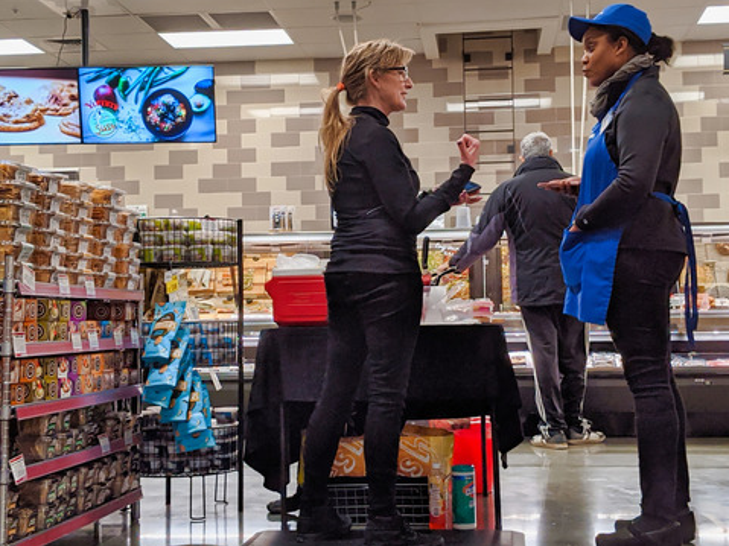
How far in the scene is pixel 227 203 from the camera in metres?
9.53

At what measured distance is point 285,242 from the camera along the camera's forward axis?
6.85m

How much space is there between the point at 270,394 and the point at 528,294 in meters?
2.52

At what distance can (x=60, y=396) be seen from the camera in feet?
11.0

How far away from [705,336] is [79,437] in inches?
180

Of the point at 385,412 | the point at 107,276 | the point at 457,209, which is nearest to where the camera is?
the point at 385,412

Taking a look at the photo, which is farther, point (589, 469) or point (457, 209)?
point (457, 209)

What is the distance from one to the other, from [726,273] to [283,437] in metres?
4.25

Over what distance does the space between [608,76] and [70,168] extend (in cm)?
772

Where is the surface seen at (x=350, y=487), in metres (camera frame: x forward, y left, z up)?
(3.74, 0.06, -0.90)

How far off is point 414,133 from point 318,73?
1200 millimetres

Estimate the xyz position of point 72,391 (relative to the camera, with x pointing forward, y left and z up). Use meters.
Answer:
(3.43, 1.12, -0.45)

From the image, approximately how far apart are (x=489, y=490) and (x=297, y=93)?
605 centimetres

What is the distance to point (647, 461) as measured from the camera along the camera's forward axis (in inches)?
121

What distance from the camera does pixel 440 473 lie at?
359 cm

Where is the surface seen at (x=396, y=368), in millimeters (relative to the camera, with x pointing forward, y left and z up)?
(3065, -110, -329)

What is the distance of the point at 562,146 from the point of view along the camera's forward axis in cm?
907

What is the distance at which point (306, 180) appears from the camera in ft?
30.9

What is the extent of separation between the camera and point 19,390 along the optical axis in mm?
3084

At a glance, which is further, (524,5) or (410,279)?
(524,5)

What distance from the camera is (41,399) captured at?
10.5 ft

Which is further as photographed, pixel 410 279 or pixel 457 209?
pixel 457 209

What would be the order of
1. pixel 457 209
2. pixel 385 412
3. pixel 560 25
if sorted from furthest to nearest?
pixel 560 25 → pixel 457 209 → pixel 385 412
